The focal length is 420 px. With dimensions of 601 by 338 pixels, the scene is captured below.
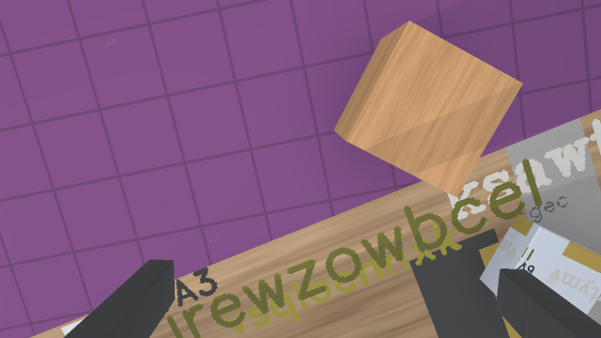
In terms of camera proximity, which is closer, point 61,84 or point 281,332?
point 61,84

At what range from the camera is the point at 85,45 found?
0.217m

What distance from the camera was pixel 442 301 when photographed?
24.5cm

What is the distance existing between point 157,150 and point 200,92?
40 millimetres

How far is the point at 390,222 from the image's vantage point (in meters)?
0.236

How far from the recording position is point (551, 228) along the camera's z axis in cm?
23.8

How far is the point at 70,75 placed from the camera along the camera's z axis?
219 mm

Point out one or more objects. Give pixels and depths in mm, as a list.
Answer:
- box [549,264]: 217 mm
- block [426,107]: 171 mm

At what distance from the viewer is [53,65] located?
0.218 m

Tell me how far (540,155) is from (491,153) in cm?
2.7

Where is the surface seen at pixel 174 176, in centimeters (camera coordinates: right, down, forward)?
(-7.0, 0.4, 22.9)

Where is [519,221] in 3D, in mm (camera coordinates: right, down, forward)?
(122, 29, 231)

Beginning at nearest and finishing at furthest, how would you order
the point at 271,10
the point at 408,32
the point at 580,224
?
the point at 408,32 < the point at 271,10 < the point at 580,224

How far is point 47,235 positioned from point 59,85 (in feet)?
0.276

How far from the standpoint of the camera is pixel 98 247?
236mm

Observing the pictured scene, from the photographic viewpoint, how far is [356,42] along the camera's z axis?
21.8 centimetres

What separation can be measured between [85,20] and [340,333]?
0.223 meters

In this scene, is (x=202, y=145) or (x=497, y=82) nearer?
(x=497, y=82)
